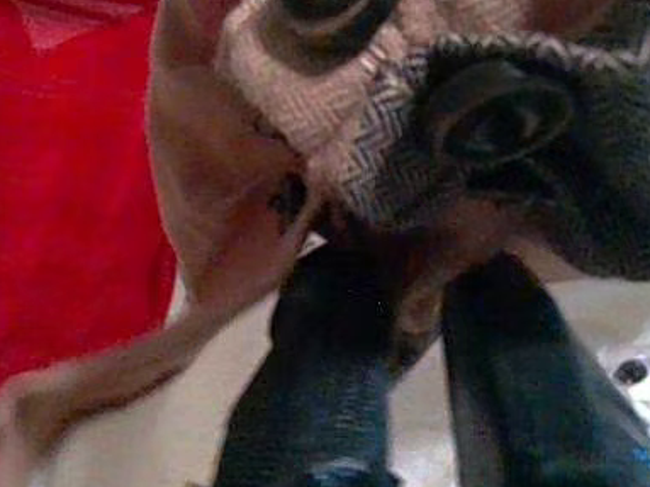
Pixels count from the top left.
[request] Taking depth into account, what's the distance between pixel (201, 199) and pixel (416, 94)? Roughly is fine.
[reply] 9 cm
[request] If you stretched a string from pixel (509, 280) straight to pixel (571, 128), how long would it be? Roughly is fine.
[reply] 2 cm
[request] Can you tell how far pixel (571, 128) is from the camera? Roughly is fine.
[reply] 6 cm
